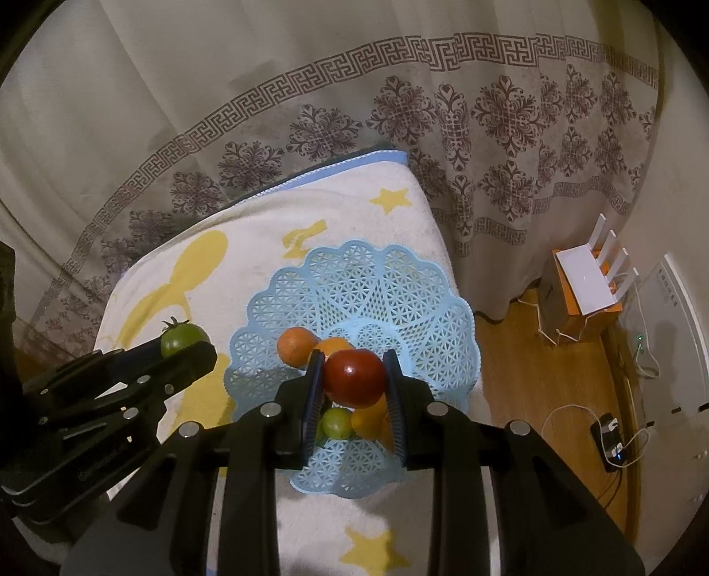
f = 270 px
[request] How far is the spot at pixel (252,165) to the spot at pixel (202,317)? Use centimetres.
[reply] 31 cm
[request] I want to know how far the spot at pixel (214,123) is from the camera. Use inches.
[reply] 15 in
